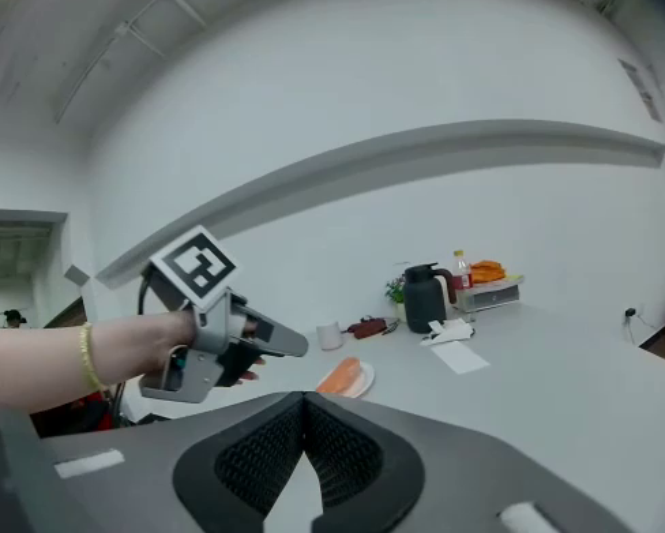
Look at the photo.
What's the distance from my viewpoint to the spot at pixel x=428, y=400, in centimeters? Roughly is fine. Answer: Approx. 32 centimeters
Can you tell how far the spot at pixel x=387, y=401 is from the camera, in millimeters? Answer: Approx. 346 millimeters
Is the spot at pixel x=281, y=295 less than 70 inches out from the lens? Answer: Yes
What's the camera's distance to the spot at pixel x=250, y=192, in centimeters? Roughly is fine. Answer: Approx. 89 centimeters
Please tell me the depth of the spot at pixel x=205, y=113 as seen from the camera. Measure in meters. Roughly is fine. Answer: Approx. 0.83 meters
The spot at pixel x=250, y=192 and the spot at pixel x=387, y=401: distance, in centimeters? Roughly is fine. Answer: Approx. 95 centimeters
